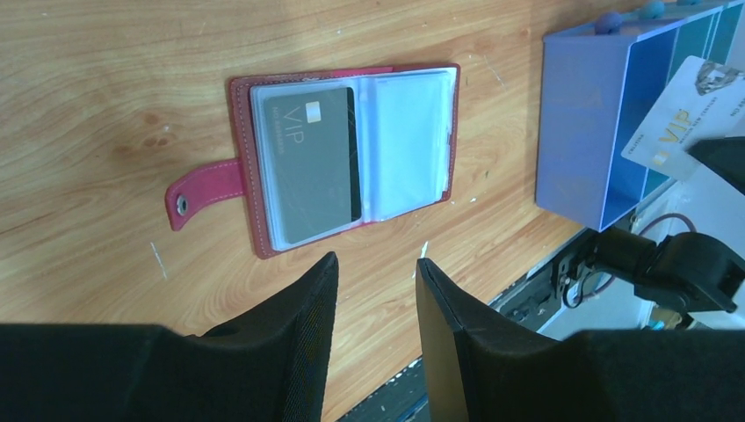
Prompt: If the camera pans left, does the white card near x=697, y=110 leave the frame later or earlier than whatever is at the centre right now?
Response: Earlier.

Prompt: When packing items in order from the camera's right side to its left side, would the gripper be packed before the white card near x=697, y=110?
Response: No.

